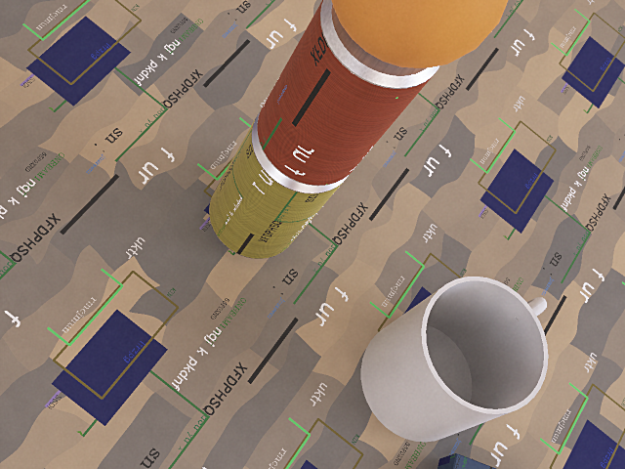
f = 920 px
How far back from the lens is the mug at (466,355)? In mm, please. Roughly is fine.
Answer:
665 mm.
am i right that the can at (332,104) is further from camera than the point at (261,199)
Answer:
No.
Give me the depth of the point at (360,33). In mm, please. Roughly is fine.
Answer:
401 mm.
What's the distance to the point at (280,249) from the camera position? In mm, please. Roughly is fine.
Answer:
638 mm.
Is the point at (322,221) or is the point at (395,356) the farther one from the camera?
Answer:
The point at (322,221).
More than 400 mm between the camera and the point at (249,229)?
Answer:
Yes.
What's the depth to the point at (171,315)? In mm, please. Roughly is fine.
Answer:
612 mm.
